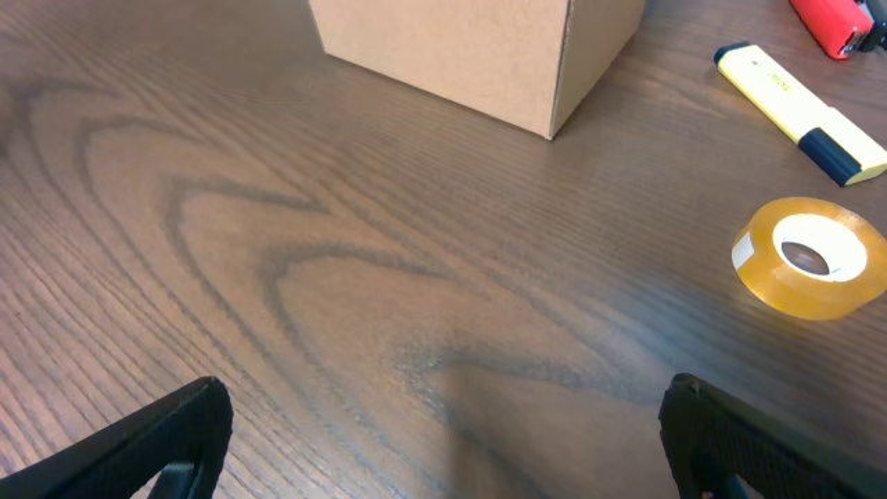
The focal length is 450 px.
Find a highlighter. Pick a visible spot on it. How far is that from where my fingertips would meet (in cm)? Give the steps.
Where the fingertips would meet: at (438, 412), depth ~ 9.5 cm
Highlighter: at (841, 150), depth ~ 23.1 cm
Forward = object depth - fingertip depth = 23.1 - 9.5 = 13.6 cm
Right of the fingertips ~ 20.9 cm
Down from the fingertips ~ -8.5 cm
Straight-line distance = sqrt(forward**2 + right**2 + down**2) = sqrt(13.6**2 + 20.9**2 + (-8.5)**2) = 26.3 cm
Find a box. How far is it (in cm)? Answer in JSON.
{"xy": [513, 56], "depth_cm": 24.1}
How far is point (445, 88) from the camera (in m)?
0.29
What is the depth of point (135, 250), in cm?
25.6
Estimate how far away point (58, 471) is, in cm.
5.9
